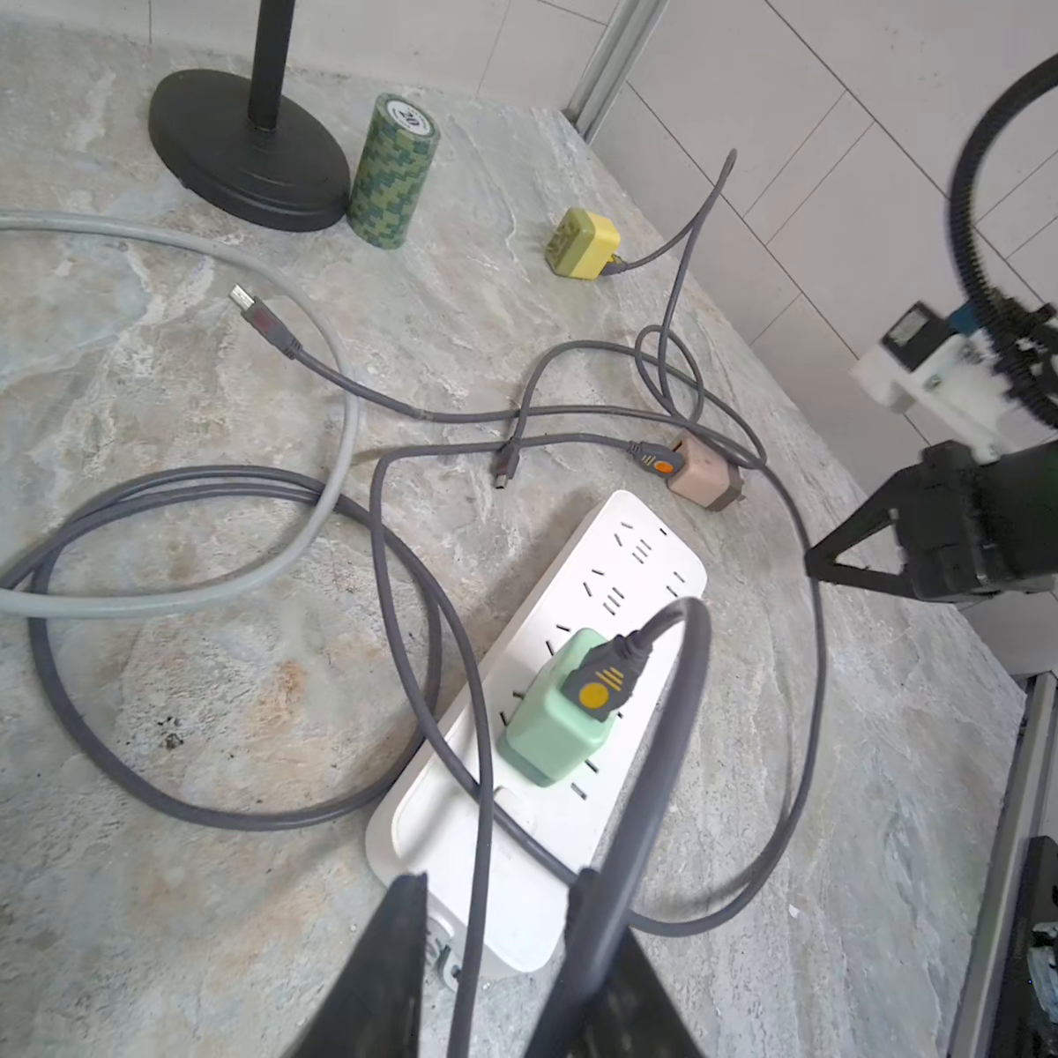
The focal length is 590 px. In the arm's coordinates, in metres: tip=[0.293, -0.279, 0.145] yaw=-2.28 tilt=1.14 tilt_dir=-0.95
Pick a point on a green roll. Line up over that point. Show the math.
Green roll: at (401, 141)
Spot straight below the gripper: (498, 890)
Error right in the picture ~ -0.029 m
Error up in the picture ~ 0.355 m
Picture right, in the arm's axes = (cos(yaw), sin(yaw)) = (cos(-2.28), sin(-2.28)) = (-0.651, -0.759)
Picture up, in the arm's axes = (-sin(yaw), cos(yaw)) = (0.759, -0.651)
Move = error right * picture right + error up * picture up = -0.029 * (-0.651, -0.759) + 0.355 * (0.759, -0.651) = (0.288, -0.209) m
Goal = tip + move = (0.293, -0.279) + (0.288, -0.209) = (0.581, -0.488) m
Length of the move = sqrt(0.288**2 + (-0.209)**2) = 0.356 m
Lined up before the move (within 0.02 m)? 0.356 >= 0.02, so no
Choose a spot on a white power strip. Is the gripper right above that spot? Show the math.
White power strip: at (624, 567)
Spot straight below the gripper: (498, 890)
Error right in the picture ~ 0.122 m
Error up in the picture ~ 0.153 m
Picture right, in the arm's axes = (cos(yaw), sin(yaw)) = (cos(-2.28), sin(-2.28)) = (-0.651, -0.759)
Picture up, in the arm's axes = (-sin(yaw), cos(yaw)) = (0.759, -0.651)
Move = error right * picture right + error up * picture up = 0.122 * (-0.651, -0.759) + 0.153 * (0.759, -0.651) = (0.037, -0.192) m
Goal = tip + move = (0.293, -0.279) + (0.037, -0.192) = (0.330, -0.471) m
Length of the move = sqrt(0.037**2 + (-0.192)**2) = 0.196 m
Lined up (within 0.02 m)? 0.196 >= 0.02, so no
